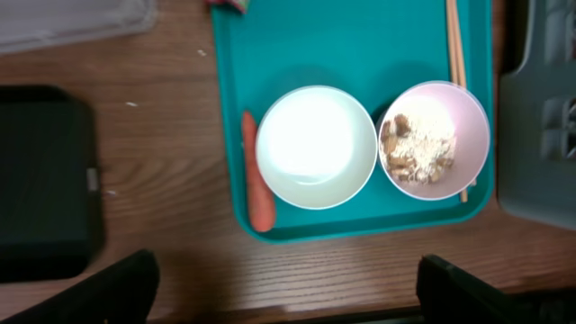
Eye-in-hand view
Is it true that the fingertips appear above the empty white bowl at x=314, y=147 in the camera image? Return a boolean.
False.

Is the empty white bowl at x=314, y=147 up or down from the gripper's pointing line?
Down.

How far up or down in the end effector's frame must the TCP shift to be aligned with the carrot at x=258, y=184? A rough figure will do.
82 mm down.

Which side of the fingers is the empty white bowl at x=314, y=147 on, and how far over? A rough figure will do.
29 mm right.

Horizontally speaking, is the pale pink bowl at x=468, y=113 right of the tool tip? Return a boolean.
True

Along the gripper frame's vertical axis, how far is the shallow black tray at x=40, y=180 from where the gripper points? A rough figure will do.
81 mm down.

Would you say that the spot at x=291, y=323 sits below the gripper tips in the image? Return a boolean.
True.

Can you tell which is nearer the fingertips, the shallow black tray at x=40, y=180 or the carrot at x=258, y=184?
The carrot.

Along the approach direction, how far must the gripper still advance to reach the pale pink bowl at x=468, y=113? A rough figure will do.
228 mm.

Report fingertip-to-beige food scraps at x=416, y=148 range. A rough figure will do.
263 mm.

